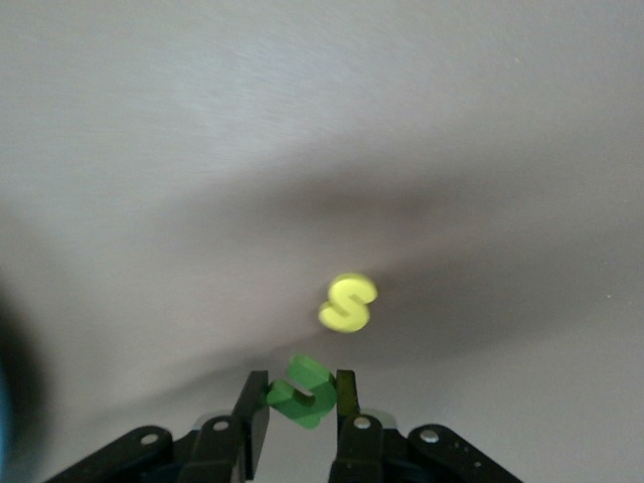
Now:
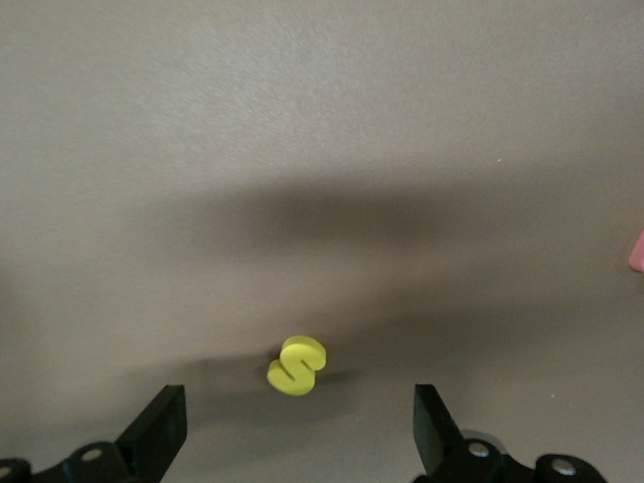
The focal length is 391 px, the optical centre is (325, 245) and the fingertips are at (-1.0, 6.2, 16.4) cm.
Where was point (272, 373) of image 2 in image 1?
[324, 315]
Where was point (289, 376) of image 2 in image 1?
[342, 314]
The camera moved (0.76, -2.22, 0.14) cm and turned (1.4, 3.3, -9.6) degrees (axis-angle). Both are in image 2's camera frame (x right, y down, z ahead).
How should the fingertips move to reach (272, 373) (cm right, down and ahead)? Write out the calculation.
Same point in image 1: (324, 315)
Lens distortion: small
Corrected for the turn = (324, 315) rotated by (-1.4, -3.3, 9.6) degrees = (289, 322)
Disparity in y = 322 - 373 = -51 px
Pixels from centre = 322 - 245 = 77 px
Depth = (focal length * move down - pixels from centre * move ahead) / disparity = (391 * (-2.22) - 77 * 0.14) / (-51) = (-868.02 - 10.78) / (-51) = -878.8 / (-51) = 17.2 cm
Right of the camera = (x - centre x) * depth / focal length = (272 - 325) * 17.2 / 391 = -2.3 cm
Down from the camera = (y - centre y) * depth / focal length = (373 - 245) * 17.2 / 391 = 5.6 cm
From the fingertips = (right, down, depth) - fingertips = (-2.3, 5.6, 17.2) - (-1.0, 6.2, 16.4) = (-1.3, -0.6, 0.8) cm
Would closing now pinch that exact spot? maybe
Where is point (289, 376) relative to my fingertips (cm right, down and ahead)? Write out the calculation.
Same point in image 1: (342, 314)
Lens distortion: small
Corrected for the turn = (342, 314) rotated by (-1.4, -3.3, 9.6) degrees = (307, 324)
Disparity in y = 324 - 376 = -52 px
Pixels from centre = 324 - 245 = 79 px
Depth = (focal length * move down - pixels from centre * move ahead) / disparity = (391 * (-2.22) - 79 * 0.14) / (-52) = (-868.02 - 11.06) / (-52) = -879.08 / (-52) = 16.9 cm
Right of the camera = (x - centre x) * depth / focal length = (289 - 325) * 16.9 / 391 = -1.6 cm
Down from the camera = (y - centre y) * depth / focal length = (376 - 245) * 16.9 / 391 = 5.7 cm
From the fingertips = (right, down, depth) - fingertips = (-1.6, 5.7, 16.9) - (-1.0, 6.2, 16.4) = (-0.6, -0.5, 0.5) cm
Would closing now pinch that exact spot? maybe
